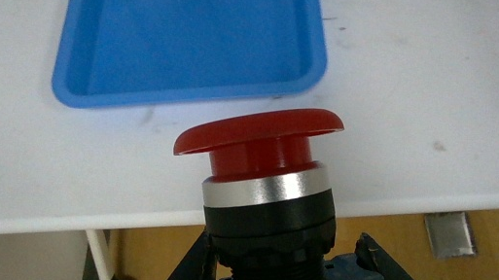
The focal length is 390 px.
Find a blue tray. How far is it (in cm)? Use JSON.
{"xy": [190, 27], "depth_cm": 42.2}
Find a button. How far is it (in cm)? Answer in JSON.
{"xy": [261, 165], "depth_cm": 8.0}
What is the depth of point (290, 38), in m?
0.405
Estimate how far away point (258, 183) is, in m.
0.078
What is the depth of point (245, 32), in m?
0.413
